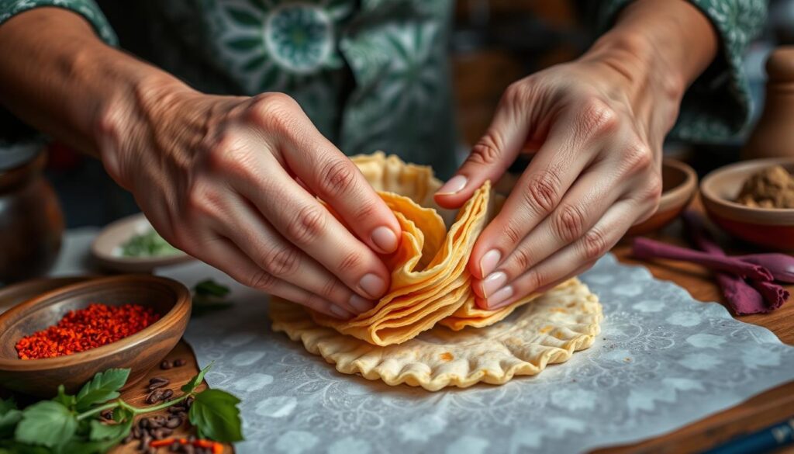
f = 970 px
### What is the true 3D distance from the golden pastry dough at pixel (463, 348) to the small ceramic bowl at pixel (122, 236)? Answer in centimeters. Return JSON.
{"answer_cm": 35.0}

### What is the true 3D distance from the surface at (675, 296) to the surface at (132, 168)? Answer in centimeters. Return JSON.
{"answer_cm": 33.3}

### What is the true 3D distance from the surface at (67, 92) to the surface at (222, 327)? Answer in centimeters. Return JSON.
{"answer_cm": 17.8}

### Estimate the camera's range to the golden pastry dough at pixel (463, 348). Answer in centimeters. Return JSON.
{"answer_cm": 55.0}

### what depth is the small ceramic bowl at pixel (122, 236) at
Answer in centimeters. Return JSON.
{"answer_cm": 77.9}

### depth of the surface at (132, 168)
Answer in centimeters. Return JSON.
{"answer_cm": 57.8}

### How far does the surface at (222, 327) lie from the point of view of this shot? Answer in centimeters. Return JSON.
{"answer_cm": 61.1}

